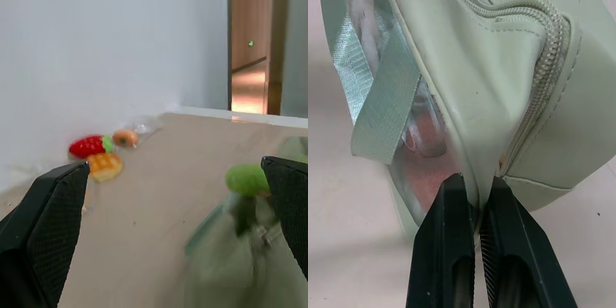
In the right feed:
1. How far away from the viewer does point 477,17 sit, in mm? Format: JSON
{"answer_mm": 85}
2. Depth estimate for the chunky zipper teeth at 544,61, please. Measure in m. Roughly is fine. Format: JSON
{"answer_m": 0.08}
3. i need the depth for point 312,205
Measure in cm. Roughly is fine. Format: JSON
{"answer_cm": 18}
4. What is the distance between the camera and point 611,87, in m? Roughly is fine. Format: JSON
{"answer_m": 0.09}
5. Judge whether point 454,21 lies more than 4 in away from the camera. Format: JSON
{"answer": false}
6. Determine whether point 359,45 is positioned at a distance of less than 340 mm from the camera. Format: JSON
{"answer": true}
